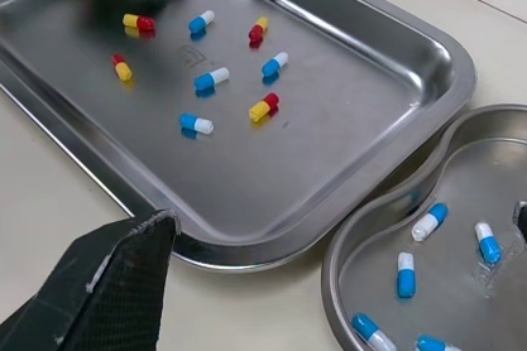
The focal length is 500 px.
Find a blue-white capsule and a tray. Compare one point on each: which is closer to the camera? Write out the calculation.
Blue-white capsule: pixel (490, 249), depth ~ 22.3 cm
Tray: pixel (372, 82), depth ~ 30.1 cm
Comparison: 22.3 < 30.1
Closer to the camera: blue-white capsule
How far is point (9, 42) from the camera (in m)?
0.309
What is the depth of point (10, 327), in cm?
6.1
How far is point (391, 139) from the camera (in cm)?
26.9
